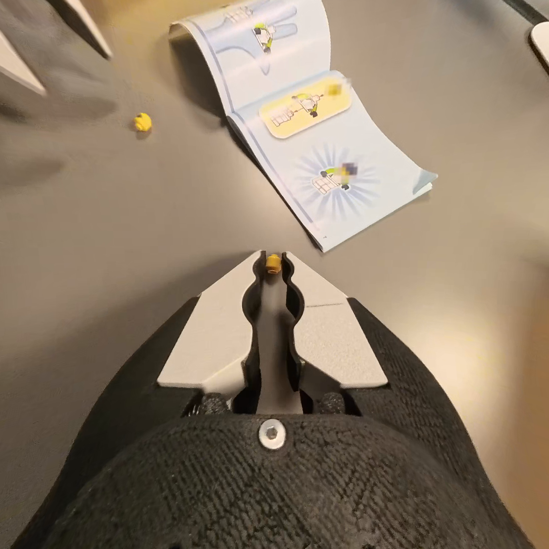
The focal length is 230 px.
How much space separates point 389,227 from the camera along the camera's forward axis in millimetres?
166

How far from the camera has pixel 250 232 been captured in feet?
0.526

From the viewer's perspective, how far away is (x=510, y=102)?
20.8cm

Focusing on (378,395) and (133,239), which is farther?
(133,239)

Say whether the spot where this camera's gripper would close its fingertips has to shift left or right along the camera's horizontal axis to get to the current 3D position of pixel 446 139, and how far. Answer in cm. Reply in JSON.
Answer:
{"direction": "right", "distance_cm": 14.4}

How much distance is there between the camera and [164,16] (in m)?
0.221

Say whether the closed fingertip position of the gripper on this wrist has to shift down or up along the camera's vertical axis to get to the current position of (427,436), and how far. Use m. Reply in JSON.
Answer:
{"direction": "down", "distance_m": 0.051}

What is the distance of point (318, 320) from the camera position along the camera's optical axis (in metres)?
0.085

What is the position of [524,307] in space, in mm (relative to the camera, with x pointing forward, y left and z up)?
(153, -166, -22)

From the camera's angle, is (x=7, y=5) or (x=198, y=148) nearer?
(x=198, y=148)

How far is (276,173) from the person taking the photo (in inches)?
6.79

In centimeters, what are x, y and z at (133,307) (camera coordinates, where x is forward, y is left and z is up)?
(14.2, 8.7, -2.0)

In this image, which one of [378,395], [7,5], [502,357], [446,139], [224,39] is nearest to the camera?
[378,395]

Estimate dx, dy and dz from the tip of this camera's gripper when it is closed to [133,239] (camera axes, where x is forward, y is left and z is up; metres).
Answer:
(0.002, 0.095, 0.010)

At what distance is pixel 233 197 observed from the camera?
168 millimetres

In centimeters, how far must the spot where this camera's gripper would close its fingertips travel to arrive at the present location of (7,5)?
35.0

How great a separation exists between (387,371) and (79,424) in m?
0.157

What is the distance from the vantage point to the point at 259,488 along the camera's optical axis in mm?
43

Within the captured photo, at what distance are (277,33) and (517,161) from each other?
216 millimetres

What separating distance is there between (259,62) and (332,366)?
0.215m

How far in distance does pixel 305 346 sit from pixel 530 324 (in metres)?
0.173

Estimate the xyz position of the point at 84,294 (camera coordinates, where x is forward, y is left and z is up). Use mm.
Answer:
(143, 118, -12)

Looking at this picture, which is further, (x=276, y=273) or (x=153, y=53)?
(x=153, y=53)

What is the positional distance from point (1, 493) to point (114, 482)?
5.60 inches

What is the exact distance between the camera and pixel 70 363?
131 mm

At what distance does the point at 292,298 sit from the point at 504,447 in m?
0.149

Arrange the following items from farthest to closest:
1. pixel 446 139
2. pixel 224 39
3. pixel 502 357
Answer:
pixel 446 139
pixel 224 39
pixel 502 357
